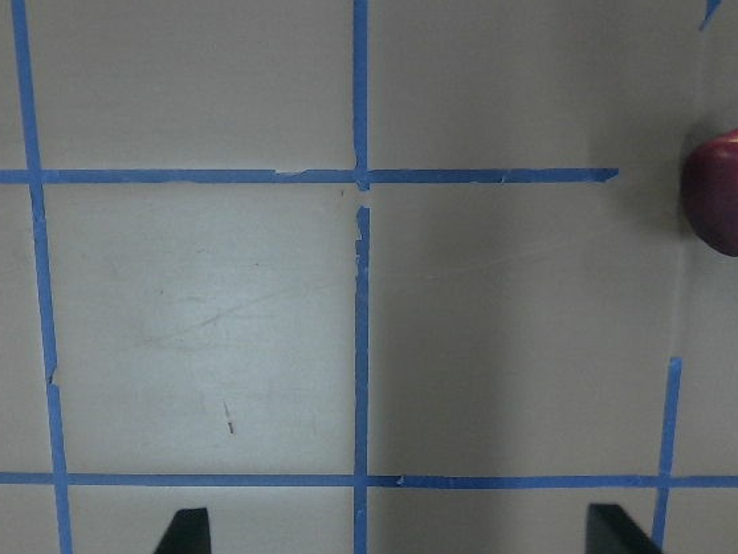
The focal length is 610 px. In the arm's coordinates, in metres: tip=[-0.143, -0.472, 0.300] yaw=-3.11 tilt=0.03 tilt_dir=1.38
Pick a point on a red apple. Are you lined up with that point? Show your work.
Red apple: pixel (724, 172)
Going straight down, the gripper lands at: (368, 316)
Offset right in the image ~ 0.226 m
Offset up in the image ~ 0.099 m
Image right, in the arm's axes = (cos(yaw), sin(yaw)) = (cos(-3.11), sin(-3.11)) = (-1.000, -0.032)
Image up, in the arm's axes = (-sin(yaw), cos(yaw)) = (0.032, -1.000)
Move = offset right * image right + offset up * image up = 0.226 * (-1.000, -0.032) + 0.099 * (0.032, -1.000) = (-0.223, -0.106) m
Target = tip + move = (-0.143, -0.472) + (-0.223, -0.106) = (-0.366, -0.578) m
Length of the move = sqrt((-0.223)**2 + (-0.106)**2) = 0.247 m
Lined up (within 0.02 m)? 0.247 >= 0.02, so no
